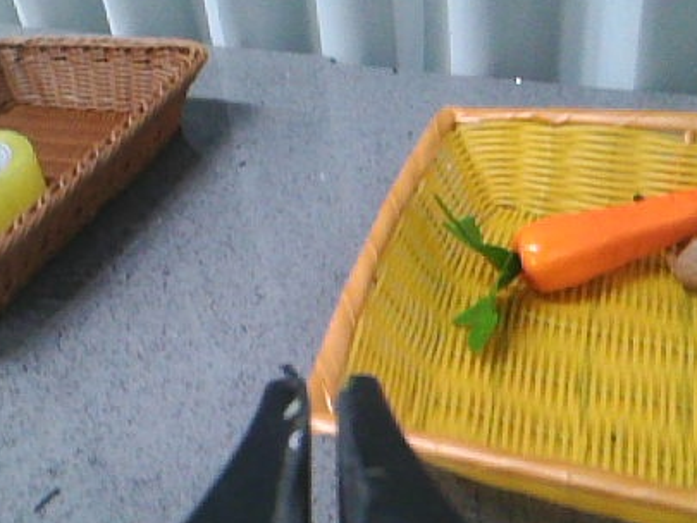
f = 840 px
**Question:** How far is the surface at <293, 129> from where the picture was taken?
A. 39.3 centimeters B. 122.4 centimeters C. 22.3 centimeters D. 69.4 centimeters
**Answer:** D

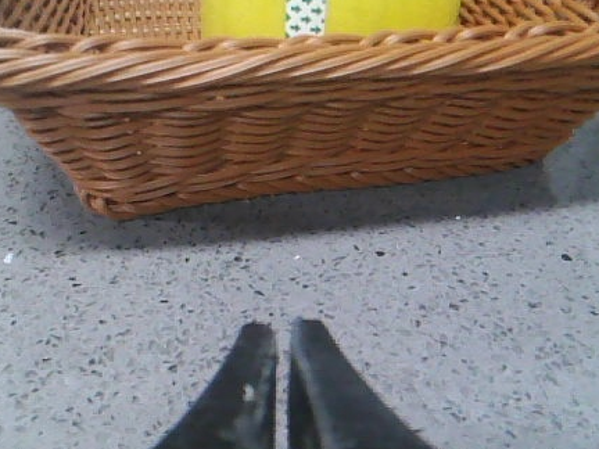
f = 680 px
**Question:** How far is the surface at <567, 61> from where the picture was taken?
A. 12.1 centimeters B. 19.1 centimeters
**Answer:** B

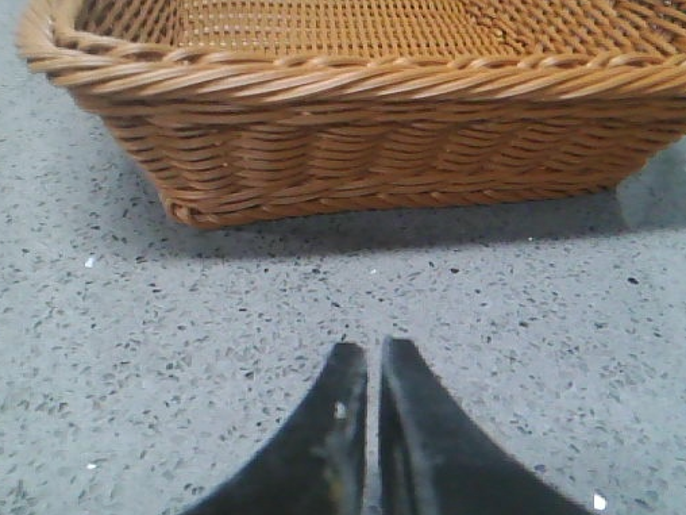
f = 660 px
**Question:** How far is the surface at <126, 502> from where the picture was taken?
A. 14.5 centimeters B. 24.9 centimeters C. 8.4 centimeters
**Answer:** A

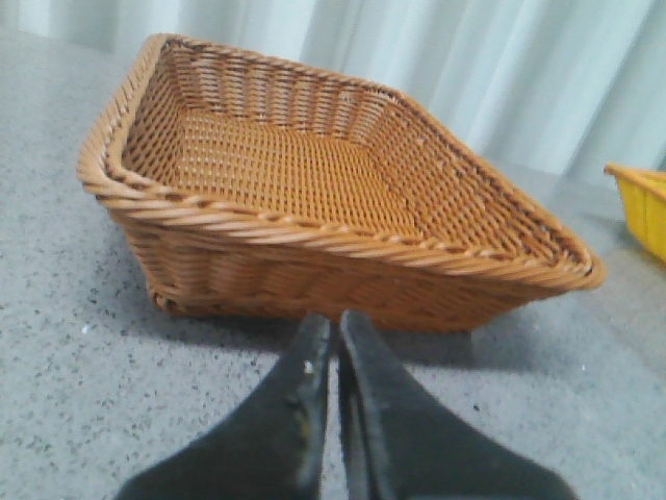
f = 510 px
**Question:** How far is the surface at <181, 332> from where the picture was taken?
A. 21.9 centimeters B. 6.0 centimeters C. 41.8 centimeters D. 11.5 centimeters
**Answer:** A

